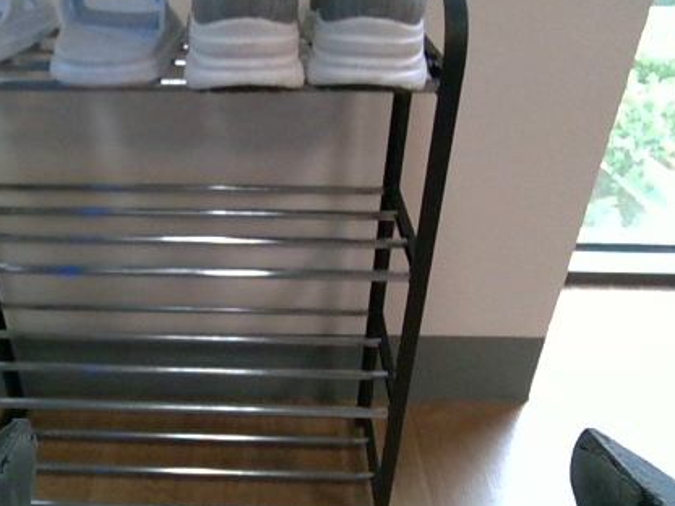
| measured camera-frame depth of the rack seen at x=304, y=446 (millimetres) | 902 |
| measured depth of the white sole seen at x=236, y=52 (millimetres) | 462 |
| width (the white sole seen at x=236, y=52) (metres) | 0.05 |
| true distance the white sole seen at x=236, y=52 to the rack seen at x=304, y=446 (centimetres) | 59 |
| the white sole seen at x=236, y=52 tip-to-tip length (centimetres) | 8 |
